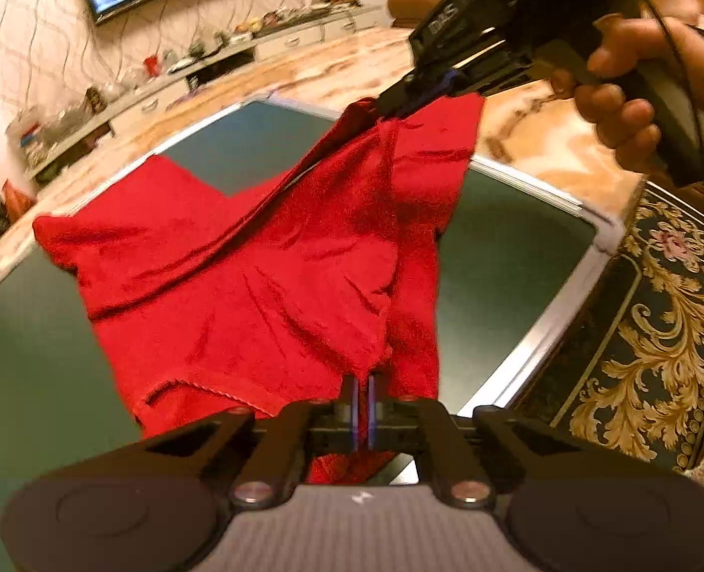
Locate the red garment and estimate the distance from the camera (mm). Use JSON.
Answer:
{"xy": [240, 286], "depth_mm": 280}

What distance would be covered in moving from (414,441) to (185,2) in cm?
261.3

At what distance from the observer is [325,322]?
0.234 m

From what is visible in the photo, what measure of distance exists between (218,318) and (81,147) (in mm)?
2061

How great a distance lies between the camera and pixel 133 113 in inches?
63.19

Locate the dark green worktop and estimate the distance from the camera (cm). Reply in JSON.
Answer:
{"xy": [510, 245], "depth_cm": 26.6}

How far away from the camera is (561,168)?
1.134 ft

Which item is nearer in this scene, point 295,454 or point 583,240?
point 295,454

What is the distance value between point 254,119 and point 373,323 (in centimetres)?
43.6

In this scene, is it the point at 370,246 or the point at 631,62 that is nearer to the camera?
the point at 631,62

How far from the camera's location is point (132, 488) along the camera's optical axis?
5.3cm

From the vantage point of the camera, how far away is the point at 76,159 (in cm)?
156.2

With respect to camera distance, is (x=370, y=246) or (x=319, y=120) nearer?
(x=370, y=246)

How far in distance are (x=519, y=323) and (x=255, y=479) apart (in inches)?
8.01

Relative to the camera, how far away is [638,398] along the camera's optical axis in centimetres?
60.1

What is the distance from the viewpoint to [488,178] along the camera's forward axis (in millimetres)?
324

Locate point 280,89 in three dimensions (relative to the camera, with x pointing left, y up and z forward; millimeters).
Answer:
(141, 378, 639)

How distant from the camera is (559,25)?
0.150 m

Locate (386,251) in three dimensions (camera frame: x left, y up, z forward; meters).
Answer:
(-0.025, 0.025, 0.270)
